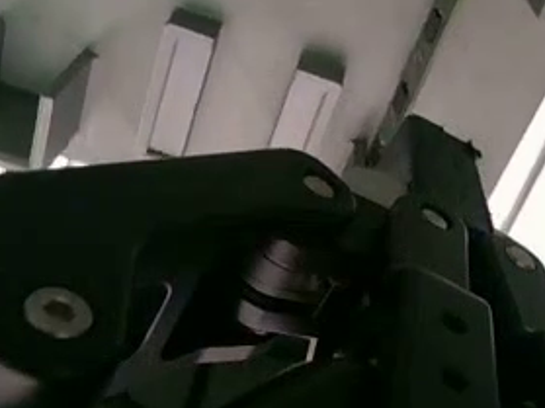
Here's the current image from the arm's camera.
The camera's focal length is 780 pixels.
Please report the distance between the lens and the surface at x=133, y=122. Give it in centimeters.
Approx. 30.7 cm.

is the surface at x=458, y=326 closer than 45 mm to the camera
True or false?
False.

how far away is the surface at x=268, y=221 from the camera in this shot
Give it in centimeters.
Approx. 10.5 cm.

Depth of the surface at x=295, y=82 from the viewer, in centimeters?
Approx. 27.8 cm.

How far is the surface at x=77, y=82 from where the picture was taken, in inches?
Approx. 11.2 in.

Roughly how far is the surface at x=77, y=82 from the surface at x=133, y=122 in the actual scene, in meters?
Approx. 0.029 m.

